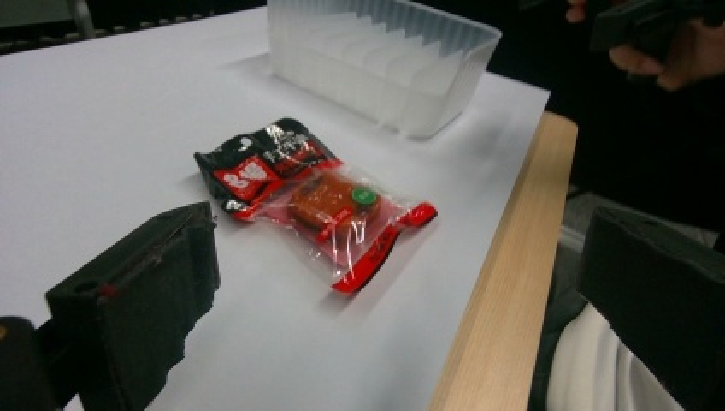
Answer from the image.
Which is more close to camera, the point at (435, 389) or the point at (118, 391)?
the point at (118, 391)
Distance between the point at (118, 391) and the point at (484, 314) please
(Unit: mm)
approx. 228 millimetres
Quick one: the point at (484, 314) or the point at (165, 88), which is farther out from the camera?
the point at (165, 88)
